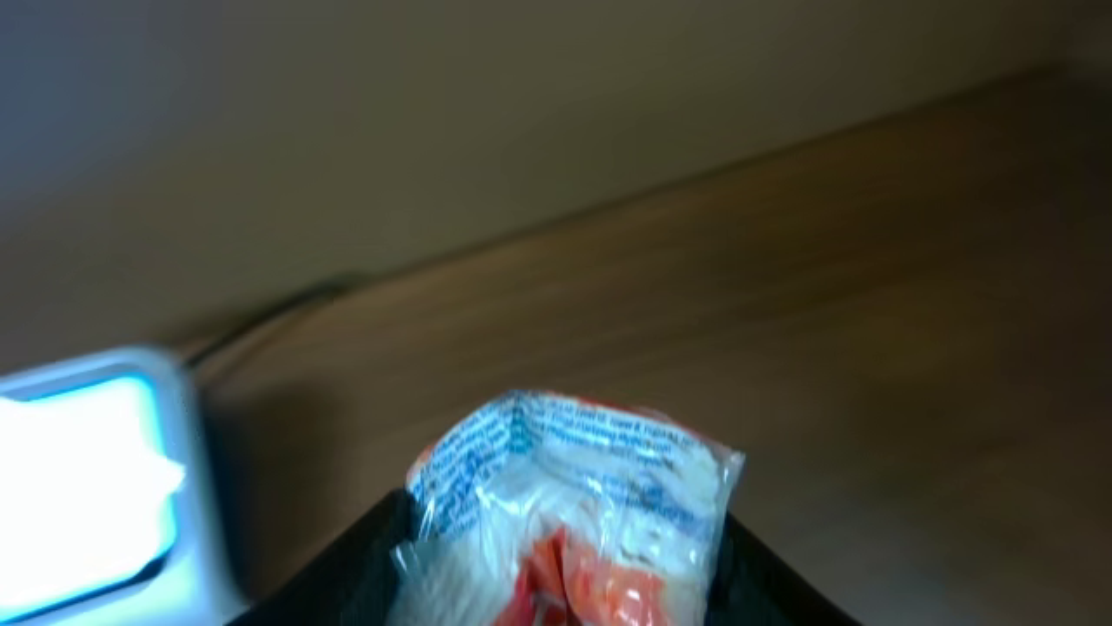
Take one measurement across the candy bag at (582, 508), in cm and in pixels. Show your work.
True span ≈ 4.5 cm
Endpoints: (419, 508), (725, 508)
Span in pixels = 725 − 419 = 306 px
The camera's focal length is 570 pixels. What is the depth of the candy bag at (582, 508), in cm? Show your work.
Distance = focal length × true span ÷ span in pixels = 570 × 4.5 ÷ 306 = 8.4 cm
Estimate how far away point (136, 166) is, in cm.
24.1
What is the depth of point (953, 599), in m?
0.285
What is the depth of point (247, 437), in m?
0.310
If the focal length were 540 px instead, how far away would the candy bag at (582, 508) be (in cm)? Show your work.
Distance = focal length × true span ÷ span in pixels = 540 × 4.5 ÷ 306 = 7.9 cm
